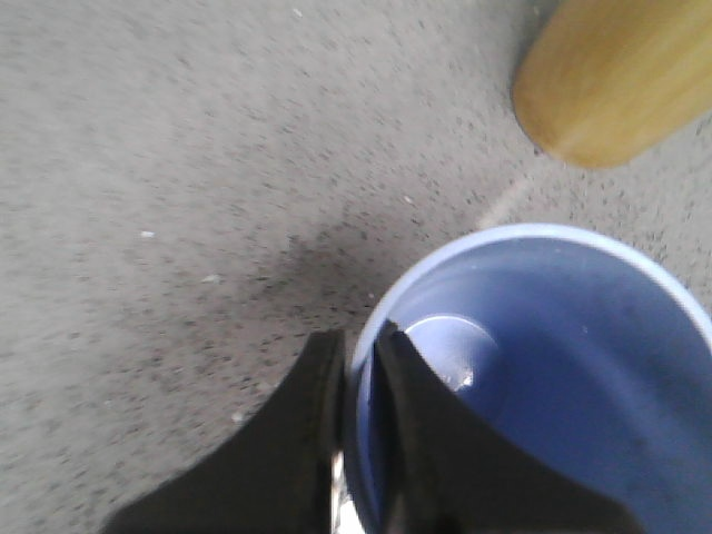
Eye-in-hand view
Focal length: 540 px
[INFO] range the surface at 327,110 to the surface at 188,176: 7.5 cm.
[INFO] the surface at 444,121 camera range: 27.6 cm.
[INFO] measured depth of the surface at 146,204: 25.3 cm.
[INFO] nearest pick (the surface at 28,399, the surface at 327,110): The surface at 28,399.
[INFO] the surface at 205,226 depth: 25.2 cm.
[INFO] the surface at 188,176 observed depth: 25.8 cm.
